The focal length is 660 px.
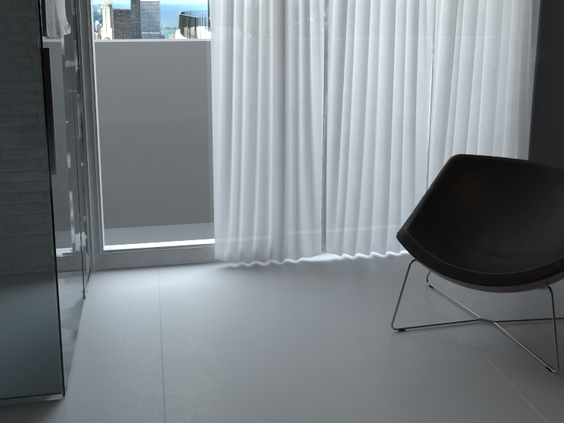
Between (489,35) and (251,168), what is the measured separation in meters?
1.53

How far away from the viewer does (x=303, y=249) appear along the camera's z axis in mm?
3771

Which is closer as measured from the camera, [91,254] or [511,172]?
[511,172]

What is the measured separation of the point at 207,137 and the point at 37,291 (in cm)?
147

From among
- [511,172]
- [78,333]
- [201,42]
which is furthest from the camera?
[201,42]

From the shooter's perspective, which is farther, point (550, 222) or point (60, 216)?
point (550, 222)

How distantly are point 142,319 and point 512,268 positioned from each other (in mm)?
1668

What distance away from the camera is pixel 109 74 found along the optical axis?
133 inches

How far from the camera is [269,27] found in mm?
3344

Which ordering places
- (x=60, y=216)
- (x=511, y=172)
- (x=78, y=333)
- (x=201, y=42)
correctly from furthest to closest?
(x=201, y=42)
(x=511, y=172)
(x=78, y=333)
(x=60, y=216)

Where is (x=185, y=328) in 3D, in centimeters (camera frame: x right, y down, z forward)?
(-43, 52, 301)

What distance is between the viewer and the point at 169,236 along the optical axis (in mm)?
3705

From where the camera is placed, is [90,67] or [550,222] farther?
[90,67]

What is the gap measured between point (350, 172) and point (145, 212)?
1156 millimetres

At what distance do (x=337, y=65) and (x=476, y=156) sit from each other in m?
0.86

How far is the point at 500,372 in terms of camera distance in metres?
2.68

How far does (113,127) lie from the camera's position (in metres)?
3.46

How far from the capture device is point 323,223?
3730 mm

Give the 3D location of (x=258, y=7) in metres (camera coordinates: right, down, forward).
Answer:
(-0.12, -1.04, 3.28)

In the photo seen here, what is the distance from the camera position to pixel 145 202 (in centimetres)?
362

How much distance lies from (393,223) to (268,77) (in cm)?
113

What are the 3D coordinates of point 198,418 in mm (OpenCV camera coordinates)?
(-293, 715, 2386)

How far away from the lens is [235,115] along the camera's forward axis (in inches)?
137
